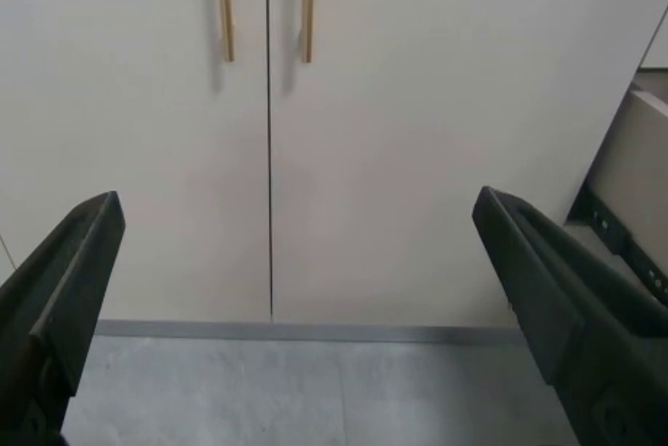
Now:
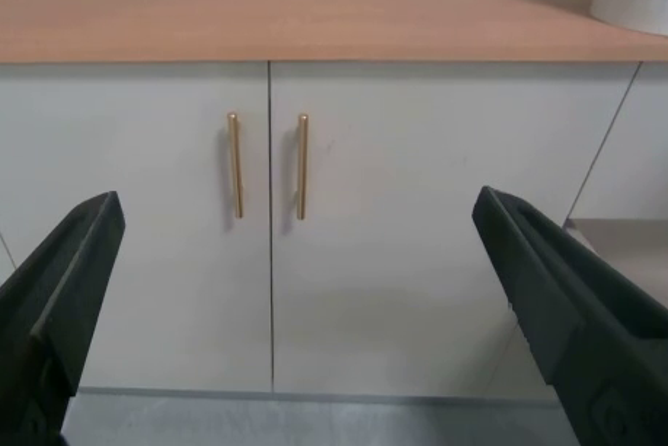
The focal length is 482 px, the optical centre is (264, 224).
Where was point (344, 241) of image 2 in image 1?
[358, 105]
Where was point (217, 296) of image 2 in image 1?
[205, 188]
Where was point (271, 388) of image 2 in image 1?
[270, 318]
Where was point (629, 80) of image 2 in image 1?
out of view
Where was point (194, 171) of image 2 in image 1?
out of view
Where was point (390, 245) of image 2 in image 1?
[414, 111]
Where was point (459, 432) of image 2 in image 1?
[484, 373]
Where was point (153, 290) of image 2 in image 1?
[128, 180]
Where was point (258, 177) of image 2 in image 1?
[253, 7]
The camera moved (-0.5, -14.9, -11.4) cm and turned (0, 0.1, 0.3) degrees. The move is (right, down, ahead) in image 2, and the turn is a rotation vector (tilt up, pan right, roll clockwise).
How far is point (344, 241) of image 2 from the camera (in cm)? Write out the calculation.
In image 1: (358, 105)
Lens distortion: small
Corrected for the turn = (358, 105) rotated by (0, -0.1, -0.3) degrees = (357, 105)
Shift in y = 105 − 241 = -136 px
Pixels from centre = 105 − 224 = -119 px
Depth = (focal length × move down − pixels from centre × move ahead) ÷ shift = (482 × (-14.9) − (-119) × (-11.4)) ÷ (-136) = (-7181.8 − 1356.6) ÷ (-136) = -8538.4 ÷ (-136) = 62.8 cm
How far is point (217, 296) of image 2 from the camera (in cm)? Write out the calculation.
In image 1: (205, 188)
Lens distortion: small
Corrected for the turn = (205, 188) rotated by (0, -0.1, -0.3) degrees = (204, 188)
Shift in y = 188 − 296 = -108 px
Pixels from centre = 188 − 224 = -36 px
Depth = (focal length × move down − pixels from centre × move ahead) ÷ shift = (482 × (-14.9) − (-36) × (-11.4)) ÷ (-108) = (-7181.8 − 410.4) ÷ (-108) = -7592.2 ÷ (-108) = 70.3 cm
